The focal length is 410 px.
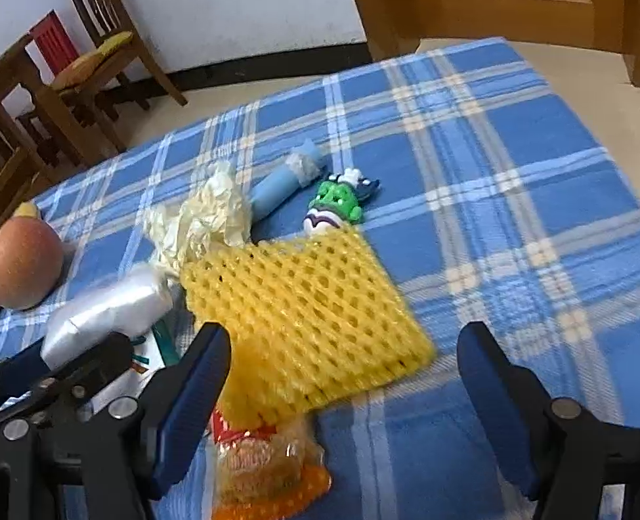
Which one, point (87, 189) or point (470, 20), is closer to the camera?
point (87, 189)

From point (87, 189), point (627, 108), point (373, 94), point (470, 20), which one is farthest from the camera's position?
point (470, 20)

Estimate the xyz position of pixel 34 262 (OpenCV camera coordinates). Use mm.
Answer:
(-207, 7, 239)

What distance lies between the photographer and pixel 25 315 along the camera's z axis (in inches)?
10.18

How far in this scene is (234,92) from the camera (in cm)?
160.6

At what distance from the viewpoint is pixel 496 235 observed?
0.168 metres

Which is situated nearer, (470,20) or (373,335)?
(373,335)

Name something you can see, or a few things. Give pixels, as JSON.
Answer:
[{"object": "yellow foam net", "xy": [302, 320]}]

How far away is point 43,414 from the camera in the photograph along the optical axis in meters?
0.106

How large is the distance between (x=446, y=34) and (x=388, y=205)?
55.16 inches

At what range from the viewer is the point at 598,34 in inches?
37.37

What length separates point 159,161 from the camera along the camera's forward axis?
1.014ft

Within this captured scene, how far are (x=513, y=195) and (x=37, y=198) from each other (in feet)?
1.547

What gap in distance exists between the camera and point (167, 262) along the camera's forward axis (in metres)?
0.183

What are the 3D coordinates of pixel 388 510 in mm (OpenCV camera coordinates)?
(22, 88, 120)

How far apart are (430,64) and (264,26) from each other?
4.324 ft

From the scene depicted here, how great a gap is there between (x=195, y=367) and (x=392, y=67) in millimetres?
267

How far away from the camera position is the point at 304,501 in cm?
12.3
